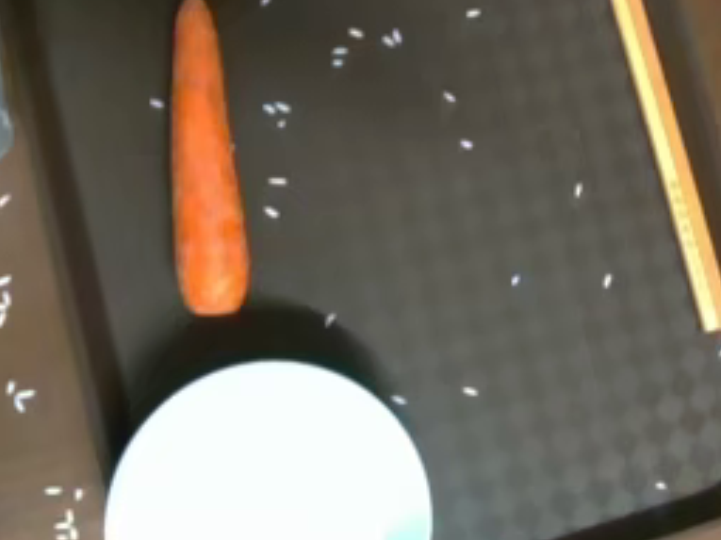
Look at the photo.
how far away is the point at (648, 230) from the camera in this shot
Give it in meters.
0.425
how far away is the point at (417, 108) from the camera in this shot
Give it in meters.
0.415
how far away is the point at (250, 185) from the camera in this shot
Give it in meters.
0.401
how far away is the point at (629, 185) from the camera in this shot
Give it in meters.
0.426
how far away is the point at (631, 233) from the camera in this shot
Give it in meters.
0.424
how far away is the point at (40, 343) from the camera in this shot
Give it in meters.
0.383
